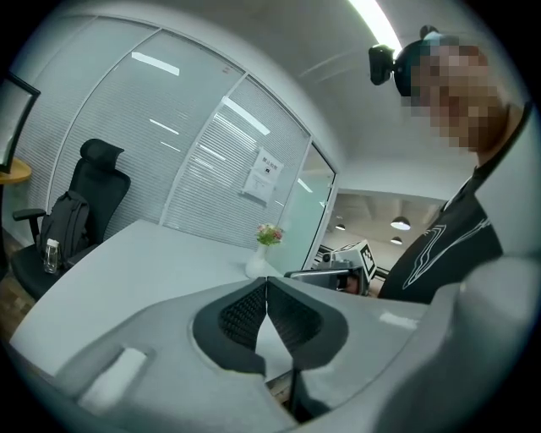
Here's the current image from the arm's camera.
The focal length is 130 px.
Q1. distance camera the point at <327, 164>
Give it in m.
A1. Approximately 2.048 m.

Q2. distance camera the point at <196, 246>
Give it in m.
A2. Approximately 0.766 m.

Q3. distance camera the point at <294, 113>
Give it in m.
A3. Approximately 1.348 m.

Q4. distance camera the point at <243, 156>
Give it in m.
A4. Approximately 1.123 m.

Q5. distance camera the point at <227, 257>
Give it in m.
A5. Approximately 0.821 m.

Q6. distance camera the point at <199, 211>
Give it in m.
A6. Approximately 0.974 m.

